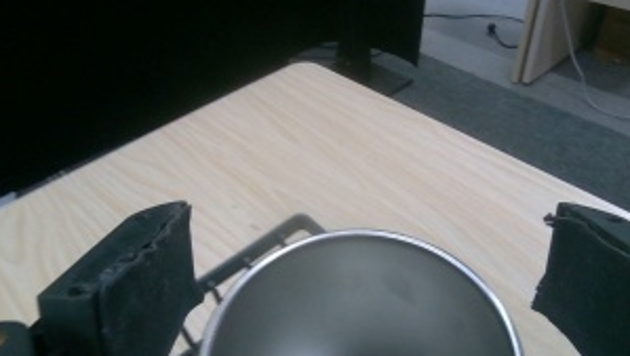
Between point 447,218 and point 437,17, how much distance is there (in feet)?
6.453

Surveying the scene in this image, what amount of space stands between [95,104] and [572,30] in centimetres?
157.5

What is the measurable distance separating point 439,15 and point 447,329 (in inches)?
86.54

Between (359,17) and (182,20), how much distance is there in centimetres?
67.2

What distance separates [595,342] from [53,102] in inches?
34.68

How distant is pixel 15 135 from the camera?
0.768m

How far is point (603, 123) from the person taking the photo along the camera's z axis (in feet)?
4.719

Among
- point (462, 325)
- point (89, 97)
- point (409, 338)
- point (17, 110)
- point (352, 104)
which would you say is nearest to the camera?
point (462, 325)

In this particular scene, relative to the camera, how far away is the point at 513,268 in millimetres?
311

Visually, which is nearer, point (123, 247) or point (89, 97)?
point (123, 247)

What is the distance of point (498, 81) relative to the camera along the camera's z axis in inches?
65.82

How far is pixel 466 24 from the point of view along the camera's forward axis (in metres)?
2.029

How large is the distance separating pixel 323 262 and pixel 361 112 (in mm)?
331

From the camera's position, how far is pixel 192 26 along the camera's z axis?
0.942m

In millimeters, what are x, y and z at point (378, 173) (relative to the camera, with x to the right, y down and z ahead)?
(55, -3, 398)

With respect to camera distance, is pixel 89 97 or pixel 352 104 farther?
pixel 89 97

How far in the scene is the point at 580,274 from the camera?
0.279ft

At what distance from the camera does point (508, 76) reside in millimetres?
1681

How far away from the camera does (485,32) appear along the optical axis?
1.956 metres

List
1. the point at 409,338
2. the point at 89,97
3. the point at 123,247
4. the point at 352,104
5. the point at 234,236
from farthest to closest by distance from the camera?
the point at 89,97, the point at 352,104, the point at 234,236, the point at 409,338, the point at 123,247

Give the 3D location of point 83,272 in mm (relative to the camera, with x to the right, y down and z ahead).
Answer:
(-34, 14, 68)

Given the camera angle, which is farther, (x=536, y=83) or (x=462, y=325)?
(x=536, y=83)

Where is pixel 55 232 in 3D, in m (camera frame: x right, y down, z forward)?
(-0.214, 0.046, 0.381)
